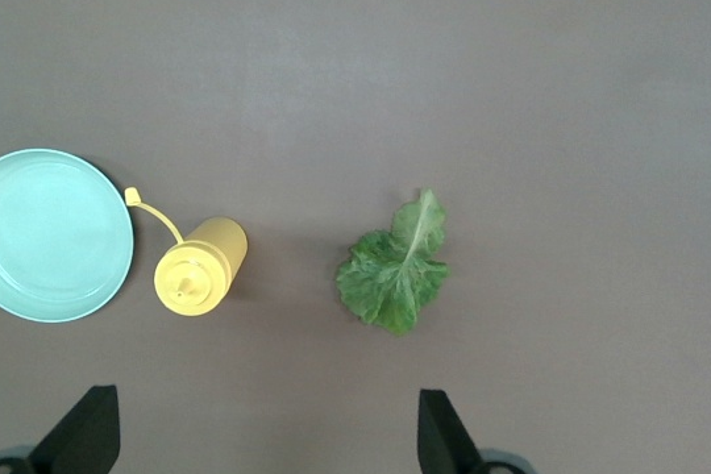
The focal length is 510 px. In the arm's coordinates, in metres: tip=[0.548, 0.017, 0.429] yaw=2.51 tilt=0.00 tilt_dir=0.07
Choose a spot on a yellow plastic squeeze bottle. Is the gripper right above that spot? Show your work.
Yellow plastic squeeze bottle: at (196, 270)
Spot straight below the gripper: (295, 224)
Gap right in the picture ~ -0.080 m
Gap up in the picture ~ -0.015 m
Picture right, in the arm's axes = (cos(yaw), sin(yaw)) = (cos(2.51), sin(2.51)) = (-0.807, 0.590)
Picture up, in the arm's axes = (-sin(yaw), cos(yaw)) = (-0.590, -0.807)
Move = gap right * picture right + gap up * picture up = -0.080 * (-0.807, 0.590) + (-0.015) * (-0.590, -0.807) = (0.073, -0.035) m
Target = tip + move = (0.548, 0.017) + (0.073, -0.035) = (0.621, -0.018) m
Length of the move = sqrt(0.073**2 + (-0.035)**2) = 0.081 m
Lined up (within 0.02 m)? 0.081 >= 0.02, so no
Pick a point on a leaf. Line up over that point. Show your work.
Leaf: at (390, 277)
Spot straight below the gripper: (295, 224)
Gap right in the picture ~ 0.107 m
Gap up in the picture ~ -0.060 m
Picture right, in the arm's axes = (cos(yaw), sin(yaw)) = (cos(2.51), sin(2.51)) = (-0.807, 0.590)
Picture up, in the arm's axes = (-sin(yaw), cos(yaw)) = (-0.590, -0.807)
Move = gap right * picture right + gap up * picture up = 0.107 * (-0.807, 0.590) + (-0.060) * (-0.590, -0.807) = (-0.051, 0.112) m
Target = tip + move = (0.548, 0.017) + (-0.051, 0.112) = (0.497, 0.129) m
Length of the move = sqrt((-0.051)**2 + 0.112**2) = 0.123 m
Already lined up (within 0.02 m)? 0.123 >= 0.02, so no
